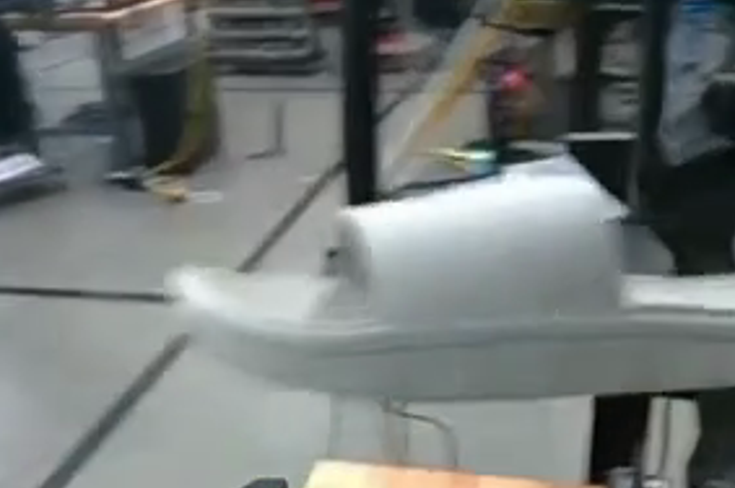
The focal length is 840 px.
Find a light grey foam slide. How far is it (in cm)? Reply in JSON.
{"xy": [479, 305], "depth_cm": 23.9}
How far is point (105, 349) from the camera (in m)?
3.137
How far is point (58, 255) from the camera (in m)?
3.936
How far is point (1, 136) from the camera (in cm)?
465.6
